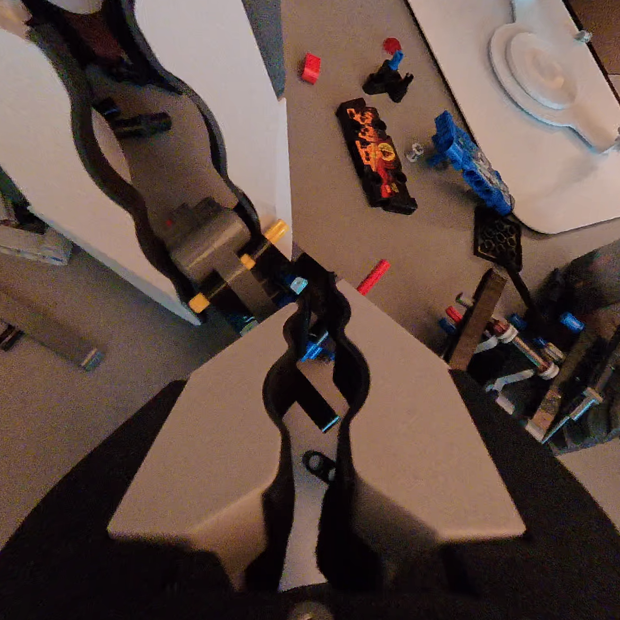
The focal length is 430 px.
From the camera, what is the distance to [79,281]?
0.163 meters

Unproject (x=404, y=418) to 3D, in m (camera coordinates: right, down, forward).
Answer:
(0.019, 0.021, 0.082)

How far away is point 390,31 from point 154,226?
20.5 centimetres

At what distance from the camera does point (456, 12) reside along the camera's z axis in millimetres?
304

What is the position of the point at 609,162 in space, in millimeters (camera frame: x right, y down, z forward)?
(217, -106, 312)

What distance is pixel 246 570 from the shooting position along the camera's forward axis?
5.78 inches

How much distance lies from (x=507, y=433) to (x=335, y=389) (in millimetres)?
109

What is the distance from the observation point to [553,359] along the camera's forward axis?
0.171 meters

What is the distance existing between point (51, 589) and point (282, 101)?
4.72 inches

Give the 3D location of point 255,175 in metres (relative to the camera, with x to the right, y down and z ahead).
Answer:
(-0.016, -0.040, 0.131)

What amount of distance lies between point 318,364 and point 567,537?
12.9 centimetres

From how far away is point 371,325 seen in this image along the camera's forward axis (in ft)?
0.362

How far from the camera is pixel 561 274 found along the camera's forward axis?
0.258m

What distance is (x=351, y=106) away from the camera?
0.233 m

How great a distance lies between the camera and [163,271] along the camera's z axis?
0.139 meters

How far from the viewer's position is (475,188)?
23.6cm
